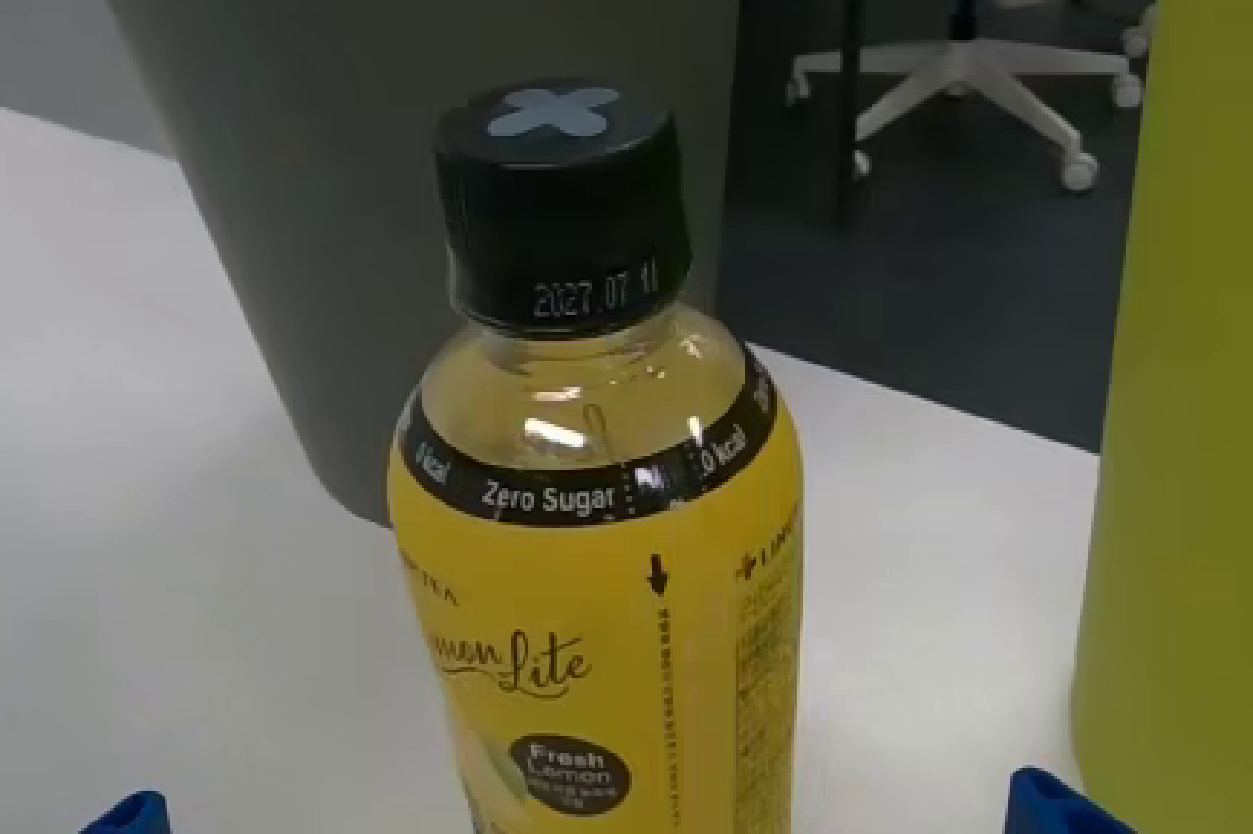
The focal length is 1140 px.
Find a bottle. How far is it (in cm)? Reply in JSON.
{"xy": [599, 639], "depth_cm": 15.3}
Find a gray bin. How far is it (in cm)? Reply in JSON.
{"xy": [345, 44], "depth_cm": 26.7}
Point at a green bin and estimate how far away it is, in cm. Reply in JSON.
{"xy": [1211, 275], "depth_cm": 18.7}
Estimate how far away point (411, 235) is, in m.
0.304
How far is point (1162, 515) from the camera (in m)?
0.222
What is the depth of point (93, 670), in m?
0.360
